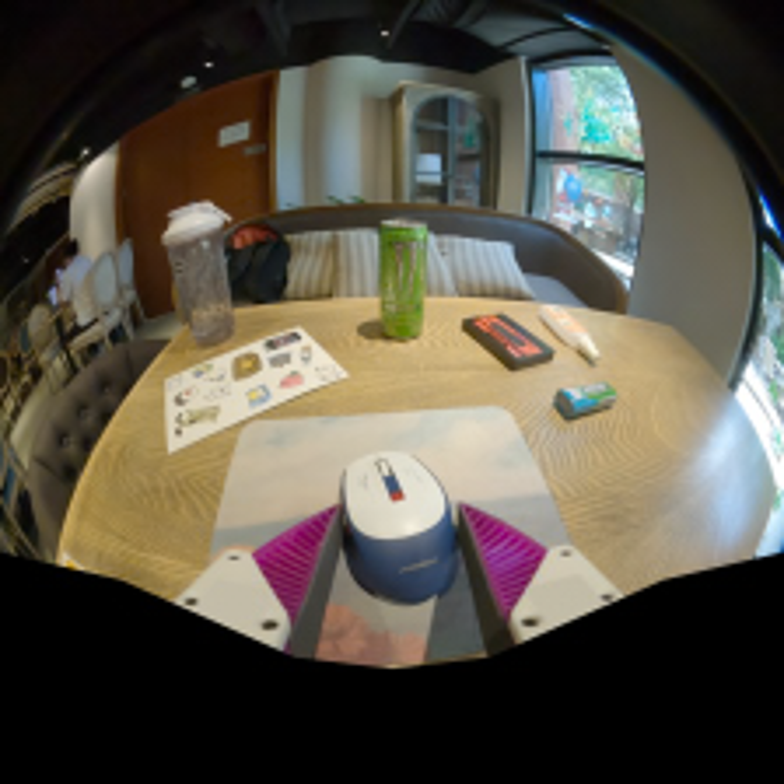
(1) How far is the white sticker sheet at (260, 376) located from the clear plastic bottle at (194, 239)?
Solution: approx. 22 cm
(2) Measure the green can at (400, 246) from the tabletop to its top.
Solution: approx. 15 cm
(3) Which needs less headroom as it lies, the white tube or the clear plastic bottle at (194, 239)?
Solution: the white tube
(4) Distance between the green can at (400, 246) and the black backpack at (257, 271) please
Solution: approx. 102 cm
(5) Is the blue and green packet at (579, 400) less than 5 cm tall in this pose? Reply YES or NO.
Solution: YES
